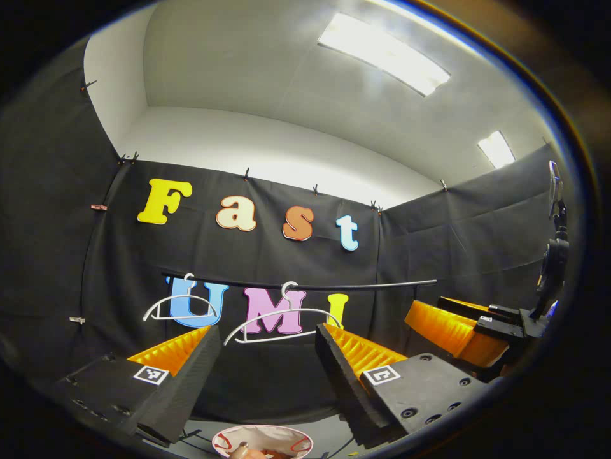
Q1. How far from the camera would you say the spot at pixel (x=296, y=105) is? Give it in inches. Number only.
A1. 72.8

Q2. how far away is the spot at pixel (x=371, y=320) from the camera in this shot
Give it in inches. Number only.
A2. 48.5

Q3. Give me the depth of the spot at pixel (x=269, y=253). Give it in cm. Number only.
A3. 110.5

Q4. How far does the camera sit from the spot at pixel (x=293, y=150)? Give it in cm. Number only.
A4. 192.9

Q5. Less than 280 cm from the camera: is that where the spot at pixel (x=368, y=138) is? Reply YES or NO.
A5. YES

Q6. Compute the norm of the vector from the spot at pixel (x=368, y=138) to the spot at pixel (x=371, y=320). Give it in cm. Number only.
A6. 220.8

